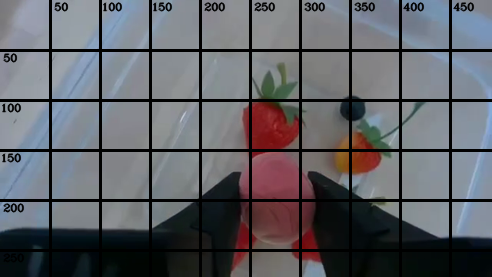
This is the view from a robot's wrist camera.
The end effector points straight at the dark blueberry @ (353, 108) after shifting 5.6 cm right and 2.1 cm up.
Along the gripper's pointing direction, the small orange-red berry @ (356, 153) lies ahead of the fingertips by 3.8 cm.
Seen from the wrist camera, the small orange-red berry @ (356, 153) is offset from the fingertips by 5.3 cm right.
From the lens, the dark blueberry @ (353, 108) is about 15.7 cm away.
